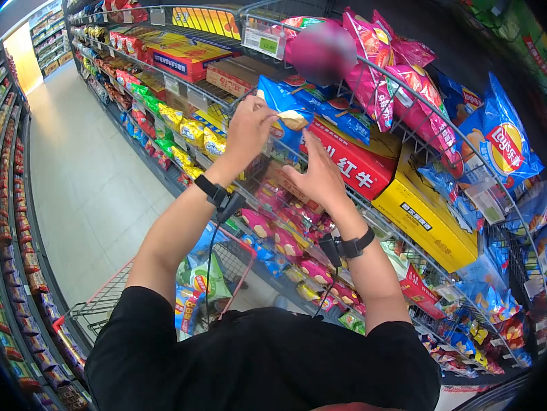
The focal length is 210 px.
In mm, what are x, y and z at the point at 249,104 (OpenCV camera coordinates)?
(-44, -184, 353)

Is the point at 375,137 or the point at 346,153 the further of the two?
the point at 375,137

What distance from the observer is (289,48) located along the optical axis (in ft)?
1.065

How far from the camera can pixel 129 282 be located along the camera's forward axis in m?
0.241

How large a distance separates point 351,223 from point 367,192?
0.727 feet

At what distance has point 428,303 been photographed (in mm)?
643

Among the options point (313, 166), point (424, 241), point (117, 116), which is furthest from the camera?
point (117, 116)

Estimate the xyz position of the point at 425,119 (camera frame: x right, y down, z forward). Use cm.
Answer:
(28.0, -15.0, 28.6)

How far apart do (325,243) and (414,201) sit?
271 mm

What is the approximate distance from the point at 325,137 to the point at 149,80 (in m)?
1.154

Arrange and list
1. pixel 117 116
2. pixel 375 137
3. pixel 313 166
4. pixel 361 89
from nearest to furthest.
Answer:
pixel 361 89 < pixel 313 166 < pixel 375 137 < pixel 117 116

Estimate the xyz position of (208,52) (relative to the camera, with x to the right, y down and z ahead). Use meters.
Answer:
(-0.270, -0.637, 0.678)

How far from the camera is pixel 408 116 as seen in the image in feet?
1.018

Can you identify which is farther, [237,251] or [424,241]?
[237,251]

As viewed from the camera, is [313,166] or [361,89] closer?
[361,89]

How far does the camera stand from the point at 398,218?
515 mm

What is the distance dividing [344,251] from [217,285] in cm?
47.8

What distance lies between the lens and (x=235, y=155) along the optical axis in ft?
1.202

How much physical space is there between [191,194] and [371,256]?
0.342 metres

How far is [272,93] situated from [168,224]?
32.3 centimetres

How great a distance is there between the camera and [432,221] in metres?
0.438

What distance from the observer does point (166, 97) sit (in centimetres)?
97.7

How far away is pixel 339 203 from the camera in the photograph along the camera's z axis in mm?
370
